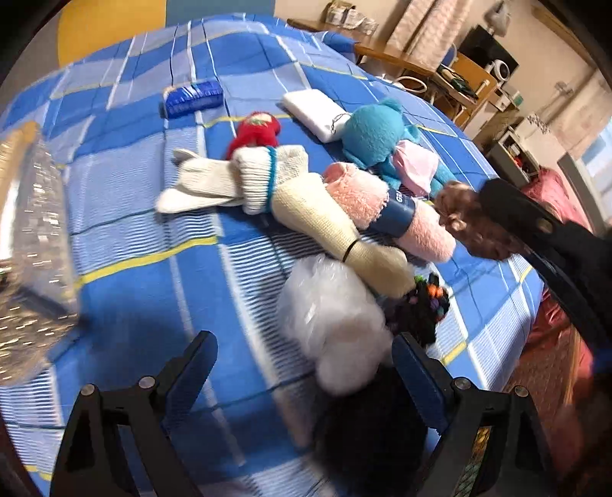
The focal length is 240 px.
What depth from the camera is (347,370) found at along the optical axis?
0.12 meters

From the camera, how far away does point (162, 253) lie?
149mm

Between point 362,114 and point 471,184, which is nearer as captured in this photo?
point 362,114

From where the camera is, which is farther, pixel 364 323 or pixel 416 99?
pixel 416 99

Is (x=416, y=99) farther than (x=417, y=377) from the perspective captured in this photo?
Yes

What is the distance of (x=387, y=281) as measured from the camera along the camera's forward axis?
14.7 cm

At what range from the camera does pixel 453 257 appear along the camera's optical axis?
0.22m

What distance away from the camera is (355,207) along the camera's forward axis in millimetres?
165

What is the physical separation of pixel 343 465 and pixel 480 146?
2.82 meters

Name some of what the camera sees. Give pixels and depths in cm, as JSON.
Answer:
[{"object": "red plush", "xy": [256, 129], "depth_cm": 16.3}, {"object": "teal bear", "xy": [374, 129], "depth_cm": 20.1}, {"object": "blue packet", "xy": [193, 98], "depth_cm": 19.9}, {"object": "cream roll", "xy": [336, 224], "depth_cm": 15.0}, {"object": "pink fluffy roll", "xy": [386, 205], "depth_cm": 16.8}]

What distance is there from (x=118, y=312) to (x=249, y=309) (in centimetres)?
9.7

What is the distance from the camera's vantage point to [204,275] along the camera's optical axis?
0.497 feet

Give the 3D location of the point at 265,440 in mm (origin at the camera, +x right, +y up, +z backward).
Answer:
(-24, -107, -115)

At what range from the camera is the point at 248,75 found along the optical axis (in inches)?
10.94

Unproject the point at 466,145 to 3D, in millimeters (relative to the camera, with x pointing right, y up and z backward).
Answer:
(373, 280, -387)

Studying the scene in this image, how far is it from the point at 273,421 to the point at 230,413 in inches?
1.07

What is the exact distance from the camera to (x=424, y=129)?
0.34 m

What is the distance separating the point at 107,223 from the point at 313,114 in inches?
9.53
